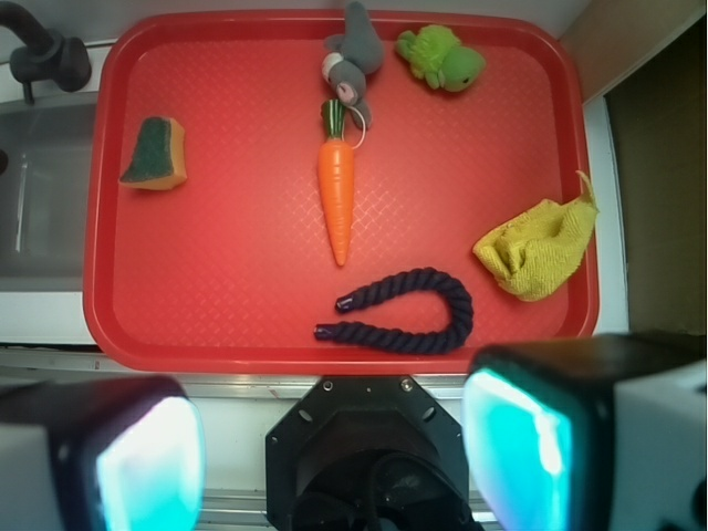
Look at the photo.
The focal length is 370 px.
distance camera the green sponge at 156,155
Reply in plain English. Estimated at 273 mm.
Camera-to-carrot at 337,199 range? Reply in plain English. It's roughly 283 mm from the lens.
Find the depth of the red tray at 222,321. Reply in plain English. Roughly 290 mm from the viewpoint.
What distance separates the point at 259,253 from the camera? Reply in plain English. Somewhere near 295 mm.
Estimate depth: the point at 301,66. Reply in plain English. 309 mm or so.
